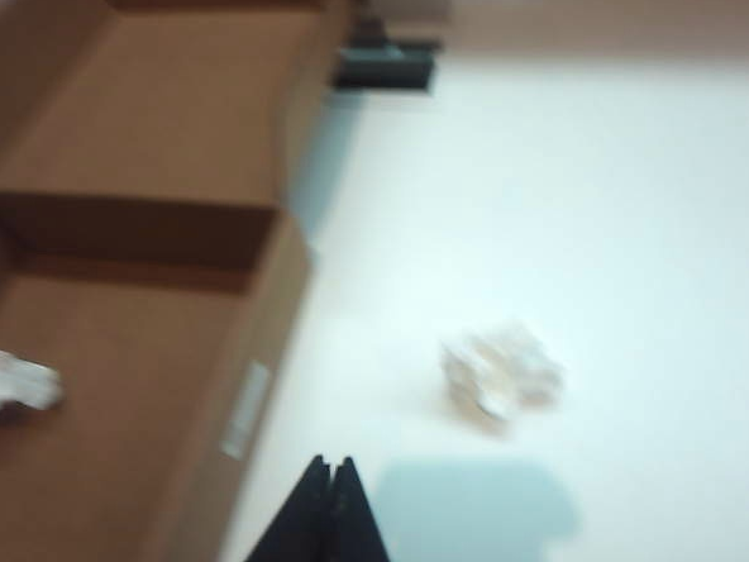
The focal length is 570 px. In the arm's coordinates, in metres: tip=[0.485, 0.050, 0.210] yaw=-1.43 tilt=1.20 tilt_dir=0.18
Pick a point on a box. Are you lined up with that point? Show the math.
Box: at (166, 352)
Going straight down, the gripper lands: below the image
Error right in the image ~ -0.138 m
Error up in the image ~ 0.122 m
Image right, in the arm's axes = (cos(yaw), sin(yaw)) = (cos(-1.43), sin(-1.43)) = (0.140, -0.990)
Image up, in the arm's axes = (-sin(yaw), cos(yaw)) = (0.990, 0.140)
Move = error right * image right + error up * image up = -0.138 * (0.140, -0.990) + 0.122 * (0.990, 0.140) = (0.101, 0.154) m
New position = tip + move = (0.485, 0.050) + (0.101, 0.154) = (0.586, 0.204) m
Distance to move = sqrt(0.101**2 + 0.154**2) = 0.184 m
Lined up (within 0.02 m)? 0.184 >= 0.02, so no
